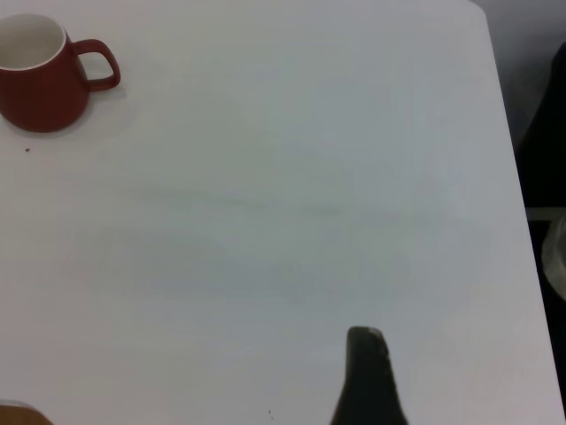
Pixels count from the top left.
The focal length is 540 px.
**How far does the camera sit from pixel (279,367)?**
Roughly 45.4 centimetres.

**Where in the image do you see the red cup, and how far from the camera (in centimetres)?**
(40,80), 49.4 centimetres

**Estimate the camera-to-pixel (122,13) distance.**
Roughly 65.5 centimetres.

